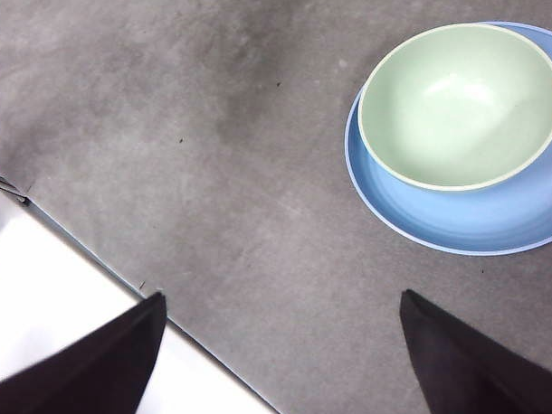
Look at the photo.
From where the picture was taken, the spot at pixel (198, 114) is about 45.8 cm away.
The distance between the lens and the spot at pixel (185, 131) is 45.7 cm.
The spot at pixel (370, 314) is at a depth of 32.7 cm.
